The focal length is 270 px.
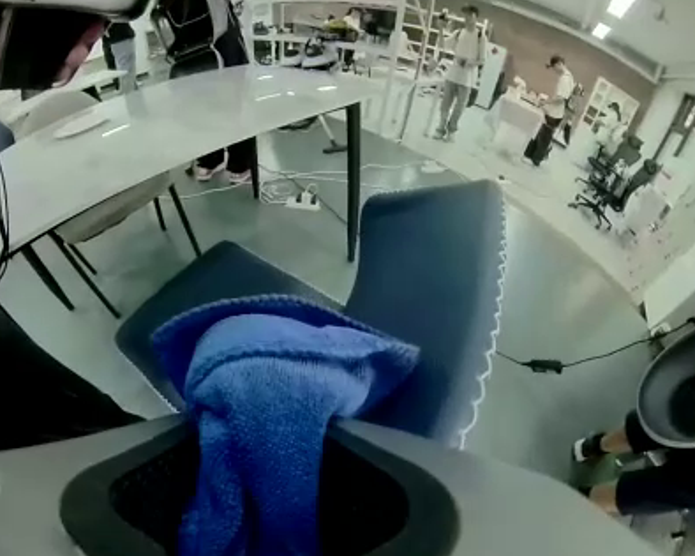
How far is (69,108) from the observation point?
533mm

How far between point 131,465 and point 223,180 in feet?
5.912

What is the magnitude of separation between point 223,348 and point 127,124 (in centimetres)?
62.9

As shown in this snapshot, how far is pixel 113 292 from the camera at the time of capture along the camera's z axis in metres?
0.885

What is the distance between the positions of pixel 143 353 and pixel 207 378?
0.510m

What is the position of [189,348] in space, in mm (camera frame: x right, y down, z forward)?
(-62, 29, 91)

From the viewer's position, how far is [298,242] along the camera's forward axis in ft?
4.242

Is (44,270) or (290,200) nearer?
(44,270)

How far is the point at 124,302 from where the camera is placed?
87.1cm

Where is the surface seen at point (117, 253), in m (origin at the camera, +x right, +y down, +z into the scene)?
(-1.146, -0.143, 1.016)

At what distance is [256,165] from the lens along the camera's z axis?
51.12 inches

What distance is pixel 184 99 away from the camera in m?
0.513

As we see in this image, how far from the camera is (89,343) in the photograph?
28.13 inches

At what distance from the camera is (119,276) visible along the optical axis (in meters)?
0.940

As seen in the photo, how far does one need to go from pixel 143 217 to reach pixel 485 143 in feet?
14.502

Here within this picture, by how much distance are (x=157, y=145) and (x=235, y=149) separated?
4.049 ft

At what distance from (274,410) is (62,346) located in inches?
50.59

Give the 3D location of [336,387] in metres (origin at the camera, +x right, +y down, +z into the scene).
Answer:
(-0.003, 0.036, 0.086)

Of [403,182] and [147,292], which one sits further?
[403,182]

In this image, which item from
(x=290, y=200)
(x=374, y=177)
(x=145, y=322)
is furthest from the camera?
(x=374, y=177)

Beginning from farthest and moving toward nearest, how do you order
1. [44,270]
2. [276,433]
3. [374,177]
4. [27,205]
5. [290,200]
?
[374,177]
[290,200]
[44,270]
[27,205]
[276,433]

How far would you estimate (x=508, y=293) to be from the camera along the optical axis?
4.726 ft

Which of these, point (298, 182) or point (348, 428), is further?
point (298, 182)
